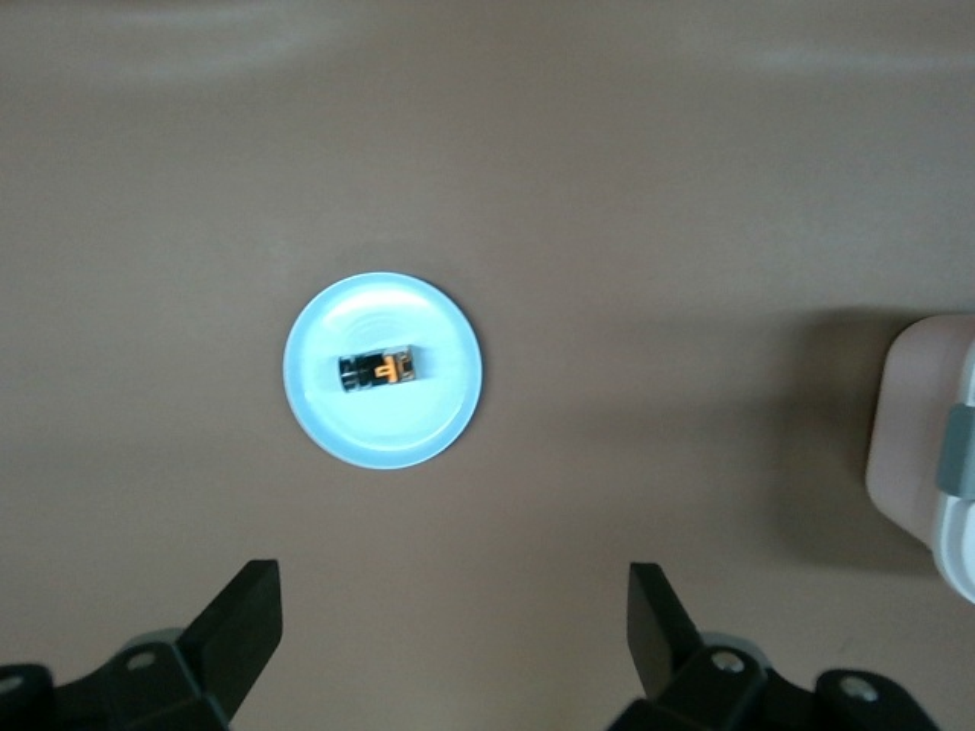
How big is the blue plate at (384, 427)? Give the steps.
Physical size ≈ 18.6 cm
Opposite edges: (284, 370), (482, 370)
Size in pixels = 482 − 284 = 198 px
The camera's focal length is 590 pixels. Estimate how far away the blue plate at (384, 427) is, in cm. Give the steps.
Distance = focal length × physical size ÷ size in pixels = 590 × 18.6 ÷ 198 = 55.4 cm
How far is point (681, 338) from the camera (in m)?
0.553
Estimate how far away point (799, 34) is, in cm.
51.4
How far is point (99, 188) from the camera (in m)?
0.552
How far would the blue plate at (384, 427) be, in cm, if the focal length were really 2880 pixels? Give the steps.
Distance = focal length × physical size ÷ size in pixels = 2880 × 18.6 ÷ 198 = 270.5 cm
